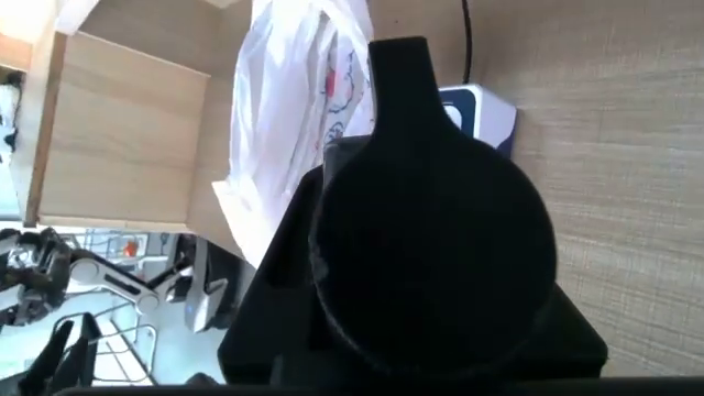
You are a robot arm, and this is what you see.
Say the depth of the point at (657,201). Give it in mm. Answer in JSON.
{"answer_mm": 234}

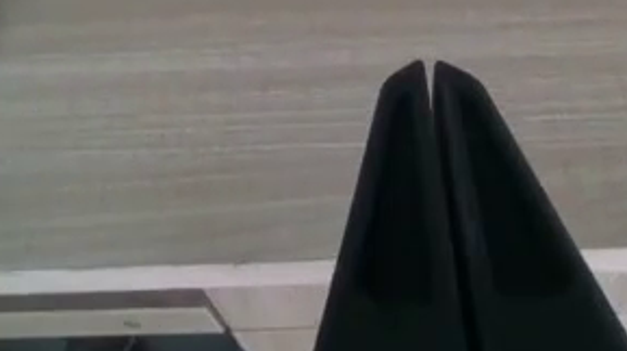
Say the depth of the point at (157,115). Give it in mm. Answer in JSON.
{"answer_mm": 410}

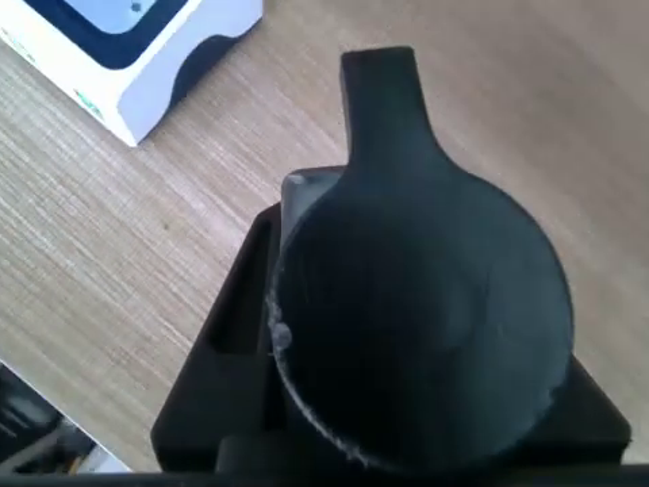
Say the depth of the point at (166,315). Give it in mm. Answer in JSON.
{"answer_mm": 239}

